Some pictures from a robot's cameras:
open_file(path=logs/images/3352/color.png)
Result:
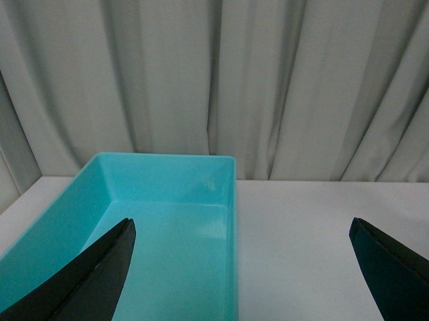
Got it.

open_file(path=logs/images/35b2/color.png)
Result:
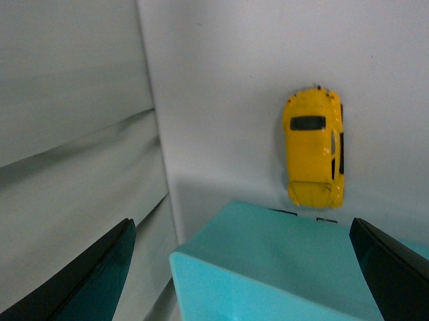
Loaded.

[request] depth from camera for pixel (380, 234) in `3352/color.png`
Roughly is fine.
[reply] Approximately 9 cm.
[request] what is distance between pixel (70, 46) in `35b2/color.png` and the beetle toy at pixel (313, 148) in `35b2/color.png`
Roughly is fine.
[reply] I'd say 19 cm.
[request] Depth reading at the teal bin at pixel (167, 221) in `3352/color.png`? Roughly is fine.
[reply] 46 cm or so.
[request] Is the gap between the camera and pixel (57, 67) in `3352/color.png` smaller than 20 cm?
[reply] no
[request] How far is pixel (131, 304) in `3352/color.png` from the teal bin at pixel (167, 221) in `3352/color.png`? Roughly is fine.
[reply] approx 15 cm
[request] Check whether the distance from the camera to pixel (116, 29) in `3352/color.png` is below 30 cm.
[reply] no
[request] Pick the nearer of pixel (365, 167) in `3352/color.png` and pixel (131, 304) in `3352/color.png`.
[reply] The closer one is pixel (131, 304) in `3352/color.png`.
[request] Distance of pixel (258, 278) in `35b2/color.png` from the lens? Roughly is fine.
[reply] 20 cm.
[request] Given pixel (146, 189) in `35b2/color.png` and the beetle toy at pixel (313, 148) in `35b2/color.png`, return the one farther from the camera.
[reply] That would be pixel (146, 189) in `35b2/color.png`.
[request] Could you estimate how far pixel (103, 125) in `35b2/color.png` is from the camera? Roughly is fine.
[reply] Approximately 23 cm.
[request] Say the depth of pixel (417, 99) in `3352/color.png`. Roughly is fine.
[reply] 46 cm.
